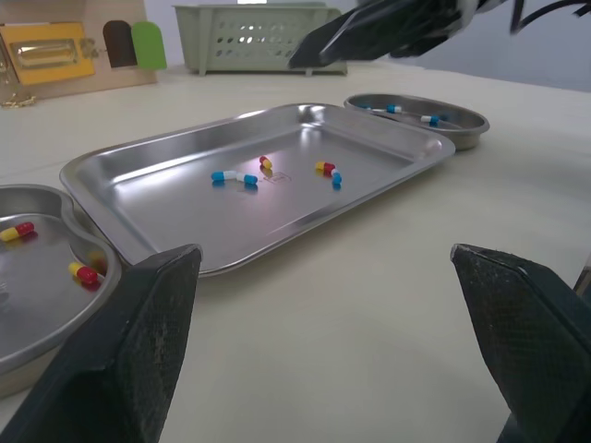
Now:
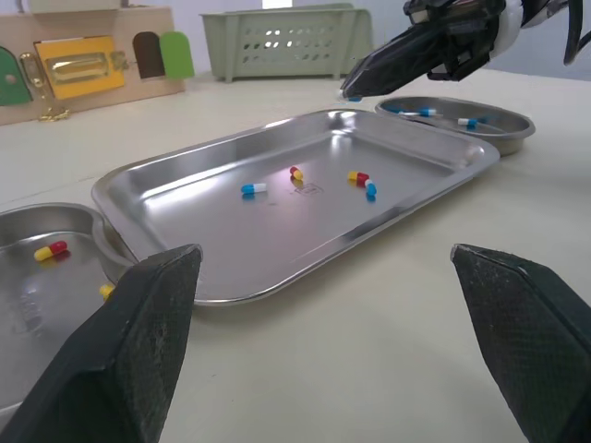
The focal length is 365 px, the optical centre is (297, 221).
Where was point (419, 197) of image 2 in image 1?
[379, 183]
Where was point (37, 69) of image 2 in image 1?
[1, 53]
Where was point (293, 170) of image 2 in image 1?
[262, 159]
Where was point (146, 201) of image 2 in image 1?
[116, 186]
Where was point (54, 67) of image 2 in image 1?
[19, 52]
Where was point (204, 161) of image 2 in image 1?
[175, 149]
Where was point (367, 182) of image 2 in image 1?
[333, 171]
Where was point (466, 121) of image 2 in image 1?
[429, 118]
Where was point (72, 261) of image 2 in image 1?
[39, 242]
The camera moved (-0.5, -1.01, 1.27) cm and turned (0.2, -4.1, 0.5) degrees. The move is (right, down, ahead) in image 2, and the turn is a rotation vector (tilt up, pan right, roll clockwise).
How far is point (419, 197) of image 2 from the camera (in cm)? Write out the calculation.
Same point in image 1: (379, 183)
Lens distortion: small
Corrected for the turn = (379, 183) rotated by (-0.2, 4.1, -0.5) degrees = (407, 183)
Shift in y = 183 - 197 = -14 px
Pixels from centre = 183 - 221 = -38 px
Depth = (focal length * move down - pixels from centre * move ahead) / shift = (365 * (-1.01) - (-38) * 1.27) / (-14) = (-368.65 - (-48.26)) / (-14) = -320.39 / (-14) = 22.9 cm
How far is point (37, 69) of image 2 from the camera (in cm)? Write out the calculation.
Same point in image 1: (1, 53)
Lens distortion: small
Corrected for the turn = (1, 53) rotated by (-0.2, 4.1, -0.5) degrees = (41, 66)
Shift in x = 41 - 37 = 4 px, too small to triangulate
Depth ~ 50.2 cm
